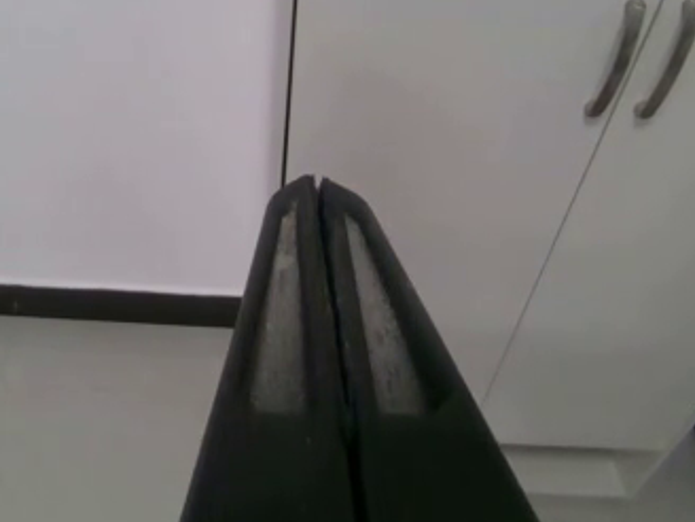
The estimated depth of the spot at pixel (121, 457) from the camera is 37 in.
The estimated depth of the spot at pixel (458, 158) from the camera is 22 in.
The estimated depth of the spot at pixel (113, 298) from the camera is 41 in.
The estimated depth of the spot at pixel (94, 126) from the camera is 32 in.
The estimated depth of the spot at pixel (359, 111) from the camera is 20 in.
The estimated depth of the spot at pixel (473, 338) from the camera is 29 in.
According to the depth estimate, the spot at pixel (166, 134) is 33 in from the camera.
